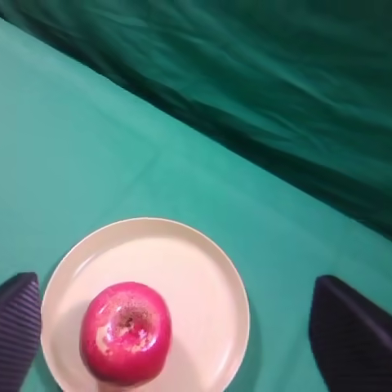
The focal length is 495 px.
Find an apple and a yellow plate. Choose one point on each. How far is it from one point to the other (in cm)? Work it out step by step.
Apple: at (126, 331), depth ≈ 29.8 cm
Yellow plate: at (198, 270), depth ≈ 38.1 cm
Difference in the image plane ≈ 5.6 cm
Depth difference = 38.1 − 29.8 = 8.3 cm
Straight-line distance = √(difference in the image plane² + depth difference²) = √(5.6² + 8.3²) = 10.0 cm
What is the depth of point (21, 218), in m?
0.398
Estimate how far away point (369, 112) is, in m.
0.348
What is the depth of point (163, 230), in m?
0.390
